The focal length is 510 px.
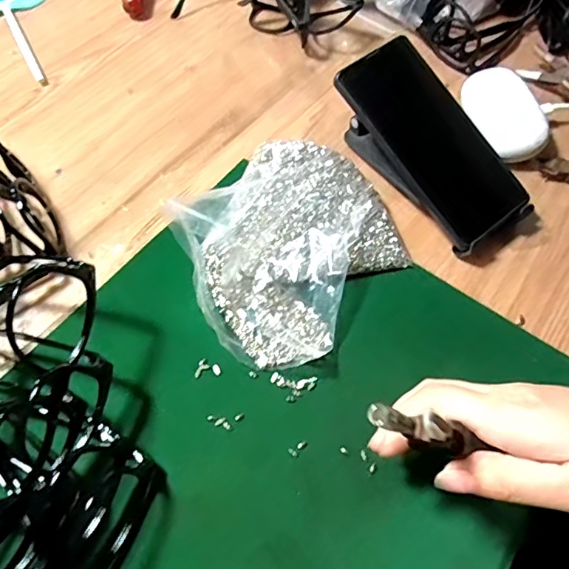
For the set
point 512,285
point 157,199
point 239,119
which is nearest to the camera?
point 512,285

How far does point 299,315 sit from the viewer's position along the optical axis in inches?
14.18

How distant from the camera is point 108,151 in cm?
44.1

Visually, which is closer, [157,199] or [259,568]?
[259,568]

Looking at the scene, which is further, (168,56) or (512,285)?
(168,56)

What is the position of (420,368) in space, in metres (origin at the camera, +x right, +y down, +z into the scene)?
(0.093, 0.057, 0.350)

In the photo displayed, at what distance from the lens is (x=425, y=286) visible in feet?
1.235

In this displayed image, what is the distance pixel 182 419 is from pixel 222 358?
0.153ft

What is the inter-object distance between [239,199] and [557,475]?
26.9 cm

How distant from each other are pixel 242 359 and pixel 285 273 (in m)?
0.068

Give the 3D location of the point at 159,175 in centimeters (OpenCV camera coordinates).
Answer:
(-10.4, -9.1, 42.9)

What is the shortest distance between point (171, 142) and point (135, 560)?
32.3 centimetres

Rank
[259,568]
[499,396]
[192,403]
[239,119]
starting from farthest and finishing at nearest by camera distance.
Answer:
[239,119] → [192,403] → [259,568] → [499,396]

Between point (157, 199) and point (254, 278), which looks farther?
point (157, 199)

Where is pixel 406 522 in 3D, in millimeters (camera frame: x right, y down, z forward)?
(71, 140, 300)

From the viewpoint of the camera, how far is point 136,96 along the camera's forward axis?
475mm

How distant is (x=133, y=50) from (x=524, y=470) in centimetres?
49.6

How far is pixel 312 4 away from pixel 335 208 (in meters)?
0.299

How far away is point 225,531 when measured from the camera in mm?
297

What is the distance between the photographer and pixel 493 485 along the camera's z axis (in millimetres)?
219

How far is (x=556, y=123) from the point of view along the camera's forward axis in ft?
1.537

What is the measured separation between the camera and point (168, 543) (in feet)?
0.964

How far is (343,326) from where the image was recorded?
1.173 ft
